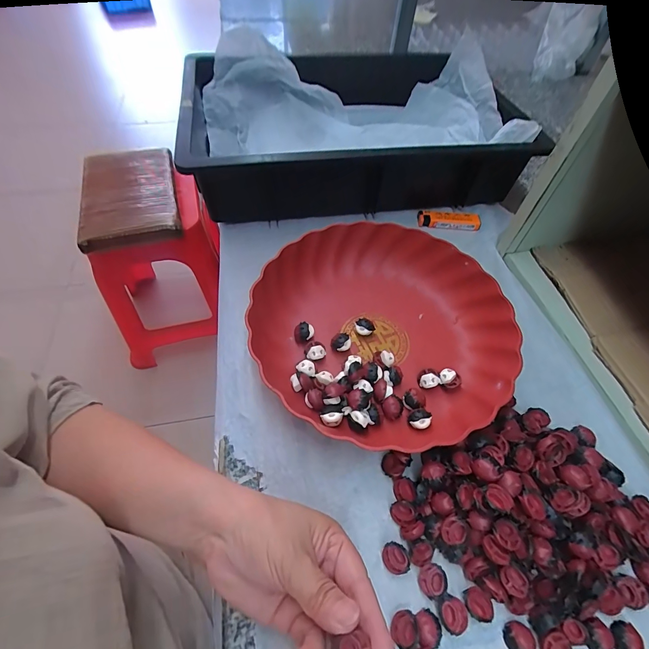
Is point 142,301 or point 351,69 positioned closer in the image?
point 351,69

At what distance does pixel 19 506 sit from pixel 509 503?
0.970 ft

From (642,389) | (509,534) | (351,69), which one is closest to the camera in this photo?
(509,534)

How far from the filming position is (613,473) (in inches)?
11.32

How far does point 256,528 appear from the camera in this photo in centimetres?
22.4

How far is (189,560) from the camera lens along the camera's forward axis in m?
0.375

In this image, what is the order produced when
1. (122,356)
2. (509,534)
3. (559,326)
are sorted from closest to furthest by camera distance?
(509,534) < (559,326) < (122,356)

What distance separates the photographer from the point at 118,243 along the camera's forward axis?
0.823m

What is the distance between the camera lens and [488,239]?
0.465 m

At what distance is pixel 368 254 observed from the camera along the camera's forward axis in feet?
1.361

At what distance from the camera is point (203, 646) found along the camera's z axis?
0.322 meters

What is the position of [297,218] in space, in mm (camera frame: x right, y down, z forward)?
(-37, -141, 470)

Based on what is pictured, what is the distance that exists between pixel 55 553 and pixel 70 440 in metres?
0.106

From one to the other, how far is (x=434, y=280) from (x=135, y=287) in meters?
1.385

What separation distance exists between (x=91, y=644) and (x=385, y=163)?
0.464 meters

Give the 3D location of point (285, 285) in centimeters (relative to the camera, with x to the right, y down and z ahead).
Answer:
(-4.1, -4.1, 37.3)

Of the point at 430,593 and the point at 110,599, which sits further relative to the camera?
the point at 430,593

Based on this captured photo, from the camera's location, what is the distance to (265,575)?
20.9 centimetres

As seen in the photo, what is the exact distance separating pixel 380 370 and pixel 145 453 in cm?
20.9

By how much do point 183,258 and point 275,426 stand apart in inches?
29.53

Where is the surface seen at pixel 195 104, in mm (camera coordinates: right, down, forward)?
(-196, -335, 537)

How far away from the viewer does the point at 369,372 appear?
0.326m
